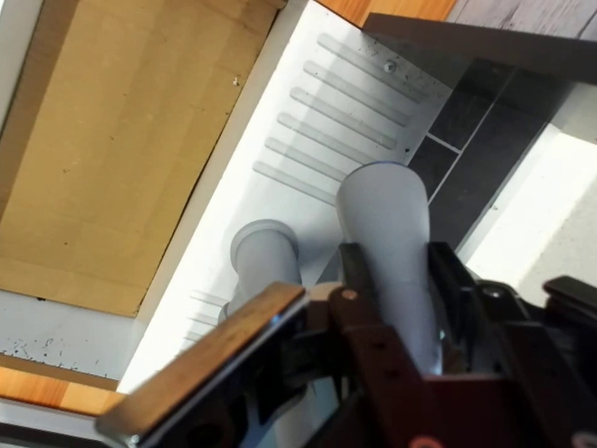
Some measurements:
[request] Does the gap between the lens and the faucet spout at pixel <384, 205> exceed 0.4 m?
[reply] no
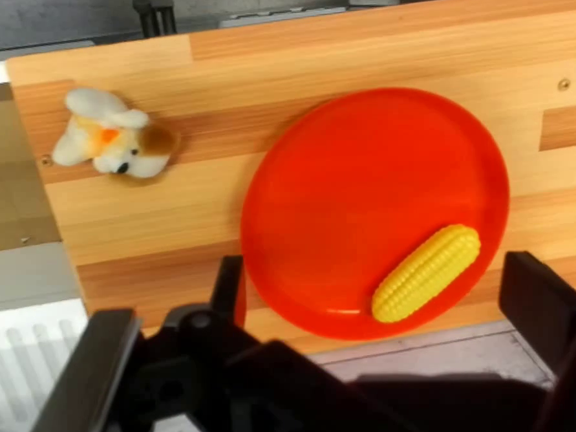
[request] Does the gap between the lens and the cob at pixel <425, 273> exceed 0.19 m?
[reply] yes
